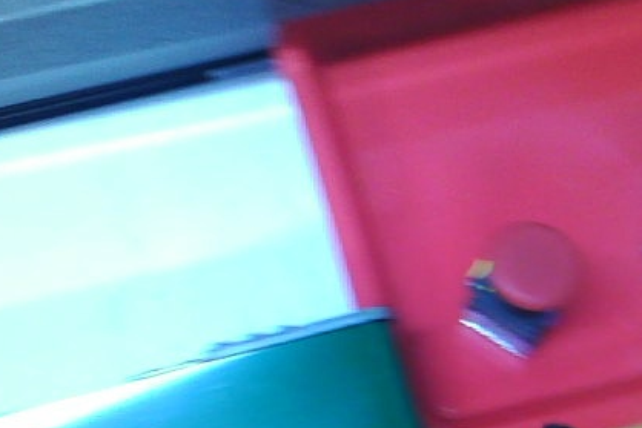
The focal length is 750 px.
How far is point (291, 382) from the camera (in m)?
0.30
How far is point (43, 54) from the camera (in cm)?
36.0
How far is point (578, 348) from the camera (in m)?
0.37
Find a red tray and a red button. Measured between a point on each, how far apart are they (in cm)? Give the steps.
Red tray: pixel (587, 117), depth ~ 41.5 cm
Red button: pixel (535, 261), depth ~ 30.9 cm
Offset across the image ~ 10.1 cm
Depth offset = 41.5 - 30.9 = 10.6 cm
Straight-line distance = sqrt(offset across the image**2 + depth offset**2) = sqrt(10.1**2 + 10.6**2) = 14.6 cm
